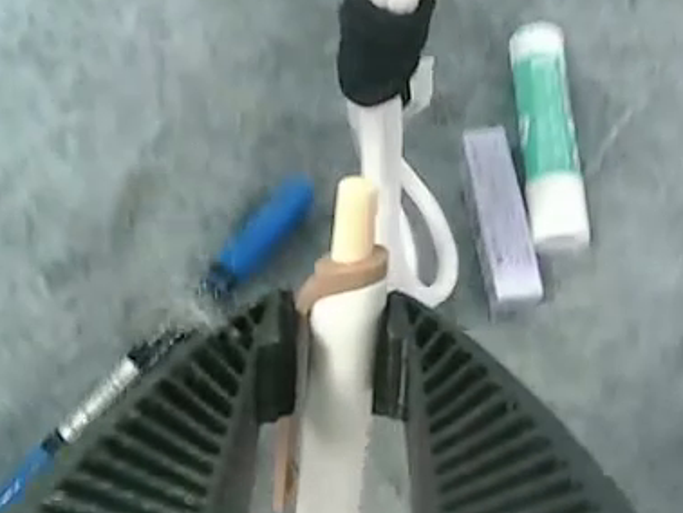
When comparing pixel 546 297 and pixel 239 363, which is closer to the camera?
pixel 239 363

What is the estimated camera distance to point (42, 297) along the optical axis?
0.908ft

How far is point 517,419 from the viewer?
10.3 centimetres

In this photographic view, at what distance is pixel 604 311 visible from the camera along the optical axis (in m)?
0.267

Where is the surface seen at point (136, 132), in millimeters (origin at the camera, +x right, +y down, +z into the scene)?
(-74, -45, 295)

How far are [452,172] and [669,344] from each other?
0.301 feet

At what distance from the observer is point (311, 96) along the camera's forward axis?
297 mm

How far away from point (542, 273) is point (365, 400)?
0.155 metres

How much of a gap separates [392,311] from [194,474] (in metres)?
0.043

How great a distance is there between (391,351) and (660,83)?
0.219m

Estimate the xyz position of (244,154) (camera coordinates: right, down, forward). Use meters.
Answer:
(-0.034, -0.036, 0.291)

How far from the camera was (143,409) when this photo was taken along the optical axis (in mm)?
105

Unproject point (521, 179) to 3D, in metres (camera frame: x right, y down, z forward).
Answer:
(0.063, -0.027, 0.283)

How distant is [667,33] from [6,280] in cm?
25.4

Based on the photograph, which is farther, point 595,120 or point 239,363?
point 595,120

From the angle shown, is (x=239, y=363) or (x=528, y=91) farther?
(x=528, y=91)

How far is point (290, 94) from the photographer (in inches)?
11.72

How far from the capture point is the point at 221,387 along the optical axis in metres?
0.114

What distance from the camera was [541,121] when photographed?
274 mm

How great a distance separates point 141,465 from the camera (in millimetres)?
97

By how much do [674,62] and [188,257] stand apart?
0.192 m
